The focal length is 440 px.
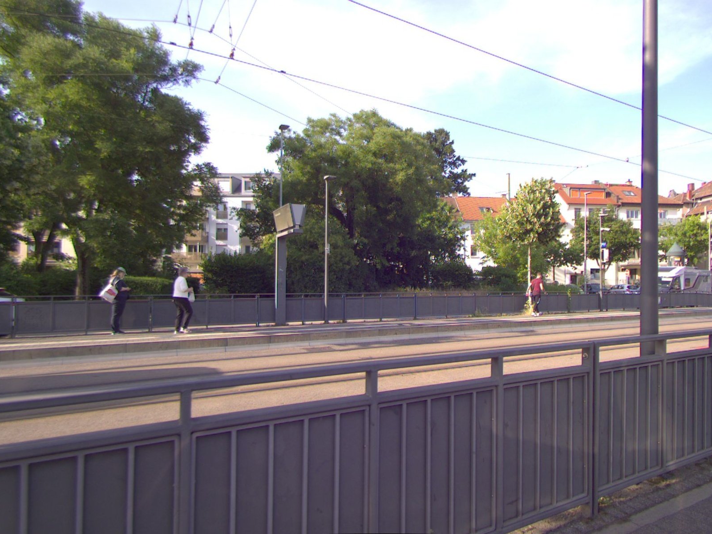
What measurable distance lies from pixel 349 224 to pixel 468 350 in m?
19.2

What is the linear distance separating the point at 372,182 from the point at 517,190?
976 centimetres

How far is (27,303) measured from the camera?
11.0 metres

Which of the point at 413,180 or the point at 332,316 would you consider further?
the point at 413,180

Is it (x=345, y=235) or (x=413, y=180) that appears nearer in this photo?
(x=413, y=180)

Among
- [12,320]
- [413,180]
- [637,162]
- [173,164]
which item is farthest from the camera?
[413,180]

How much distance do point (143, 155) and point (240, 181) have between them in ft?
158

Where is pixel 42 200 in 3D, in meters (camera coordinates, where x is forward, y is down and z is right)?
(17.72, -2.47, -11.98)

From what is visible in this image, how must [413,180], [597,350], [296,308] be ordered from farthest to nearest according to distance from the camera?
[413,180] > [296,308] > [597,350]

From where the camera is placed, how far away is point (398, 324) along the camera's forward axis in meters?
12.4

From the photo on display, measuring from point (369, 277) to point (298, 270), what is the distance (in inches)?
270

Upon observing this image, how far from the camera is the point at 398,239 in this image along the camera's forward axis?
33.4 metres

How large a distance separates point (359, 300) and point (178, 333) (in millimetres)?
6327

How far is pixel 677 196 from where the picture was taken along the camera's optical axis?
226 ft

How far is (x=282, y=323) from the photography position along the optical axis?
41.7 feet

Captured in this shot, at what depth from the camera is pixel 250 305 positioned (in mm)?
13354

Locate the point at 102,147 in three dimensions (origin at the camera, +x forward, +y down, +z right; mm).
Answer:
(15975, -4007, -8827)

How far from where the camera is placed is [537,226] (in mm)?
17094

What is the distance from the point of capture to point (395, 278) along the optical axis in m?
31.8

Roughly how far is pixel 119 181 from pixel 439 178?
18458 millimetres

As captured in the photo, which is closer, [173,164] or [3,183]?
[3,183]

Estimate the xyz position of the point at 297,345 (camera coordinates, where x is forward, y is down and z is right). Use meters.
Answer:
(10.59, 1.82, -1.39)

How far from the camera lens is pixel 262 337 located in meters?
10.7
